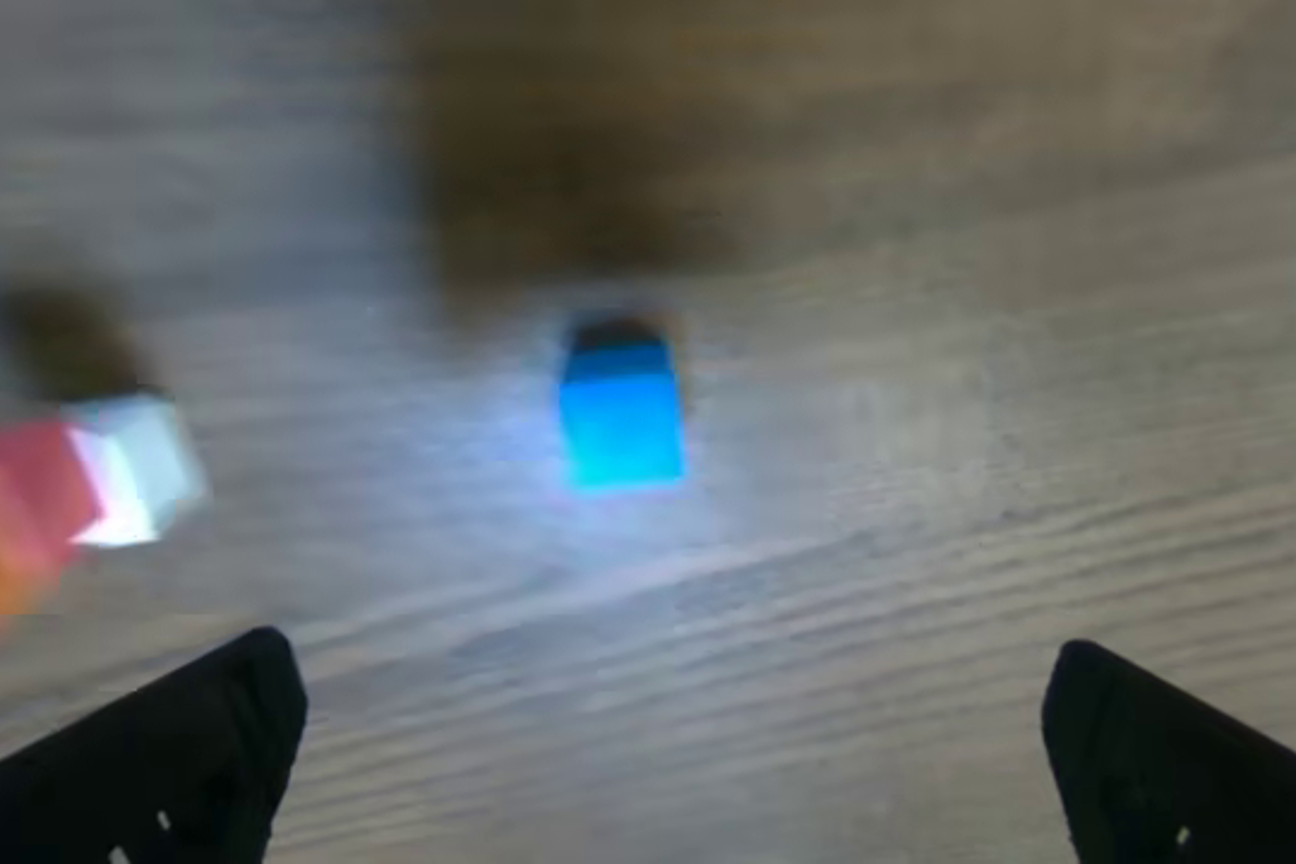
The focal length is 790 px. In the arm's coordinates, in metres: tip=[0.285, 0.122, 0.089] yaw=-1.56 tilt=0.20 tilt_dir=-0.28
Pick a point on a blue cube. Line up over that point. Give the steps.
Blue cube: at (620, 416)
Where the gripper would land: (656, 470)
Error right in the image ≈ -0.008 m
Error up in the image ≈ 0.012 m
Image right, in the arm's axes = (cos(yaw), sin(yaw)) = (cos(-1.56), sin(-1.56)) = (0.011, -1.000)
Image up, in the arm's axes = (-sin(yaw), cos(yaw)) = (1.000, 0.011)
Move = error right × image right + error up × image up = -0.008 × (0.011, -1.000) + 0.012 × (1.000, 0.011) = (0.012, 0.008) m
Goal = tip + move = (0.285, 0.122) + (0.012, 0.008) = (0.297, 0.130) m
Distance to move = √(0.012² + 0.008²) = 0.014 m
Lined up before the move (within 0.02 m)? 0.014 < 0.02, so yes
